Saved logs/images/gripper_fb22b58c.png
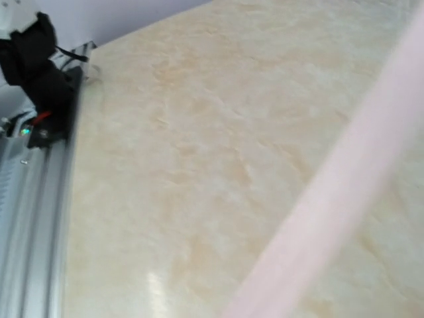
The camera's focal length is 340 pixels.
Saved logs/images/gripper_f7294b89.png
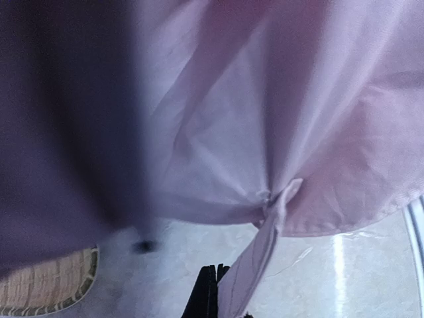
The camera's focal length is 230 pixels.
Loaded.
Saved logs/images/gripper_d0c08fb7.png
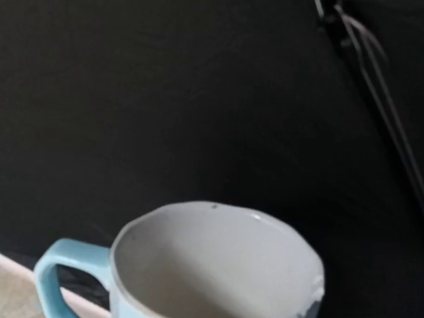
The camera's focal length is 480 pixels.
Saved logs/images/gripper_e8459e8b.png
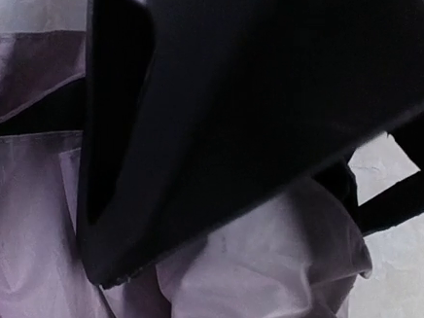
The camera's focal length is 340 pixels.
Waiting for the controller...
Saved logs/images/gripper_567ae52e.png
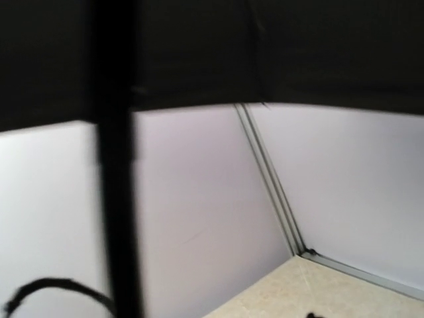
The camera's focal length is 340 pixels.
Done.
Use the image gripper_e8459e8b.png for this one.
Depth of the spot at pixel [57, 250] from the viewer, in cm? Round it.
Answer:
10
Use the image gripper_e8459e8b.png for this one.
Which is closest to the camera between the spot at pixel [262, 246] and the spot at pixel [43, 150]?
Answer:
spot at pixel [262, 246]
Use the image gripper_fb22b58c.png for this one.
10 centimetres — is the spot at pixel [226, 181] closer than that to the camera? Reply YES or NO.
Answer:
NO.
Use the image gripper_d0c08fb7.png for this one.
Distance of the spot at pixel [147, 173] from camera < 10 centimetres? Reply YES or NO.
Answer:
NO.
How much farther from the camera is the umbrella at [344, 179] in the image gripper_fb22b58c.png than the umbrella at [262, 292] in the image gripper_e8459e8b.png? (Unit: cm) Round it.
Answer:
21
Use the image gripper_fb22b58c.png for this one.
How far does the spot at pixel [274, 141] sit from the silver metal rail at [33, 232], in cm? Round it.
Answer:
27
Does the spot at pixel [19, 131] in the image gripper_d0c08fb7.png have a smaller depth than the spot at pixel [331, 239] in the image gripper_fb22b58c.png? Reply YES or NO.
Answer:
NO.
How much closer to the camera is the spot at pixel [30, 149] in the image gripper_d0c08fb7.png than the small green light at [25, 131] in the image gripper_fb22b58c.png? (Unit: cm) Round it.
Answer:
21
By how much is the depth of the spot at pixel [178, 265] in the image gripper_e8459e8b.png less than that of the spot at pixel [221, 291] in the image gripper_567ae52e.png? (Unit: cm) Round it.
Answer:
78
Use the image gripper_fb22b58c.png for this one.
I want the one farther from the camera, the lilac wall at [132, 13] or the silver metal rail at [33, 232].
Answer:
lilac wall
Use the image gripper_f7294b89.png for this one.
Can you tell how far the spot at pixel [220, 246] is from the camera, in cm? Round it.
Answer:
25
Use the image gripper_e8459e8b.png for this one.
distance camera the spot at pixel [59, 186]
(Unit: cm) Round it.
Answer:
11
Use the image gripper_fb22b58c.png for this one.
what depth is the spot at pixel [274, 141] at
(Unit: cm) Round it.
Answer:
32
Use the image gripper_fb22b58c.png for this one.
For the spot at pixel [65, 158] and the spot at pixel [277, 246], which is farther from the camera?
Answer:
spot at pixel [65, 158]
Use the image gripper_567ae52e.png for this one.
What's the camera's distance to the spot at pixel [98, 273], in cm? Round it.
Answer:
72
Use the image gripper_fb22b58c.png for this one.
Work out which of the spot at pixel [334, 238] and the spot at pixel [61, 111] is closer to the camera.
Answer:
spot at pixel [334, 238]
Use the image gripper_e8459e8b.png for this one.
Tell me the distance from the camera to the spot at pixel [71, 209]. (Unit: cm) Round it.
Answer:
11
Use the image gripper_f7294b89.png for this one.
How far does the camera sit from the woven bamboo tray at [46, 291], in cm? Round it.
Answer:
20
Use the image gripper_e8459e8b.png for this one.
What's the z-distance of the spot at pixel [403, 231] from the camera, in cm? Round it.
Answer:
15
